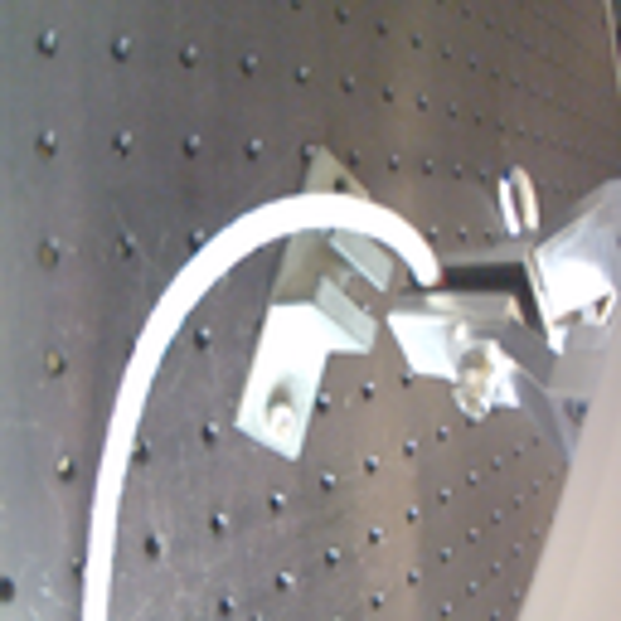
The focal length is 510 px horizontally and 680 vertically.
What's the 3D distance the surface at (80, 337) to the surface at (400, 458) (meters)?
Approx. 0.146 m
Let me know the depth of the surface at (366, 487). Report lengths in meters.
Approx. 0.213 m
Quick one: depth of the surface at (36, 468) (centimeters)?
Approx. 13.4 cm
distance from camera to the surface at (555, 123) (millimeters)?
Approx. 337 mm
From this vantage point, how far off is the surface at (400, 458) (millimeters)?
Approx. 227 mm
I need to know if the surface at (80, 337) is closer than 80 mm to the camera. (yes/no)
No
